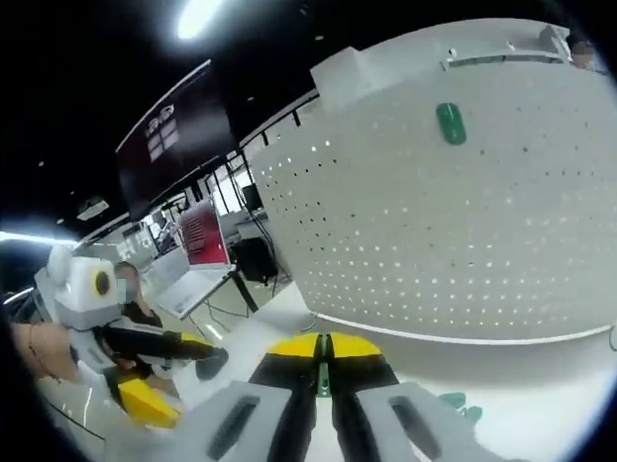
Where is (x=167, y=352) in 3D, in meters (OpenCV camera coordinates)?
(-0.154, 0.128, 0.158)

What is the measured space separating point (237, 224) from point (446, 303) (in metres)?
3.17

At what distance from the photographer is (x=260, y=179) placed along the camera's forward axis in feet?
1.25

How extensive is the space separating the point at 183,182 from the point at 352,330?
2.066ft

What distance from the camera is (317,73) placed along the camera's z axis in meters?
2.47

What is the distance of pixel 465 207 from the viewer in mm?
178

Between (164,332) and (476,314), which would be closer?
(164,332)

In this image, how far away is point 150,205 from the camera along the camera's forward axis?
61.3cm

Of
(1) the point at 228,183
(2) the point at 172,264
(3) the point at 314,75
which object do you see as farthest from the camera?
(1) the point at 228,183

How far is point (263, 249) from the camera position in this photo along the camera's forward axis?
268.9 cm

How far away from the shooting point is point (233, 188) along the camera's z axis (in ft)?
17.69

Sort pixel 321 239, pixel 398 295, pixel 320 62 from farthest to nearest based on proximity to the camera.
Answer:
pixel 320 62 → pixel 321 239 → pixel 398 295

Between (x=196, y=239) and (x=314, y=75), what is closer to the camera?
(x=196, y=239)

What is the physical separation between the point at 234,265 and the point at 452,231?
0.63 meters

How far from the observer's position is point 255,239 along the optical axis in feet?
8.70

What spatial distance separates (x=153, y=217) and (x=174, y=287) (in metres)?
5.42

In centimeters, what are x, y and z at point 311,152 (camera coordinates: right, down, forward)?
(0.3, -11.1, 28.2)

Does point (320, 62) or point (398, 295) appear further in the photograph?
point (320, 62)

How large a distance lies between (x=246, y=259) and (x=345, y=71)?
2894 mm

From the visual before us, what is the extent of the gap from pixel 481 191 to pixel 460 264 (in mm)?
96

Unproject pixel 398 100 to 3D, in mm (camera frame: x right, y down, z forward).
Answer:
(93, -141, 176)

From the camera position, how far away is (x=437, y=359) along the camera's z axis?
23.3 cm

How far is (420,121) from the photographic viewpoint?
173 mm
